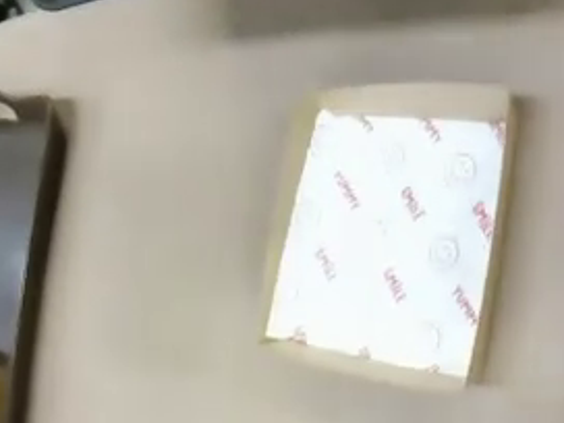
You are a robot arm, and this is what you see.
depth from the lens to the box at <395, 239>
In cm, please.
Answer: It's about 39.5 centimetres away.
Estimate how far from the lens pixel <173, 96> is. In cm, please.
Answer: About 54.5 centimetres.
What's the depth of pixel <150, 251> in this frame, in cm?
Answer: Maybe 53.0 centimetres.
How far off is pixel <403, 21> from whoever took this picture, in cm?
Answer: About 42.0 centimetres from the camera.
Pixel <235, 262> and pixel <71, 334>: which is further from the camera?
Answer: The more distant is pixel <71, 334>.
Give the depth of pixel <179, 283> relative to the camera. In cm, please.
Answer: 50.3 centimetres from the camera.
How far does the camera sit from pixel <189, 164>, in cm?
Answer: Depth: 51.9 centimetres.
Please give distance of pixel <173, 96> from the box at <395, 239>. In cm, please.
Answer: About 22.9 centimetres apart.
